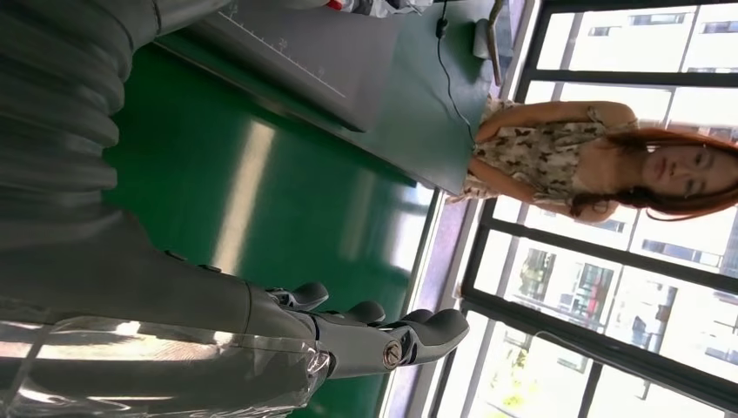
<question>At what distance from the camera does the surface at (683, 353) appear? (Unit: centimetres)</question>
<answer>That's 219 centimetres.</answer>
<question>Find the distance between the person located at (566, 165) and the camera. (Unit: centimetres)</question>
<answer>Roughly 108 centimetres.</answer>
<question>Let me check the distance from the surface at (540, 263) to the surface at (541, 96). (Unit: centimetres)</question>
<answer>129 centimetres or so.</answer>
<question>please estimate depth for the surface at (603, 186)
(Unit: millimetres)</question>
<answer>Roughly 1029 millimetres.</answer>
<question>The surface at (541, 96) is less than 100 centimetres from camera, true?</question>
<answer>no</answer>
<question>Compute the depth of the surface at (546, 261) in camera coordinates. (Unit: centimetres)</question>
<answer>270 centimetres from the camera.</answer>
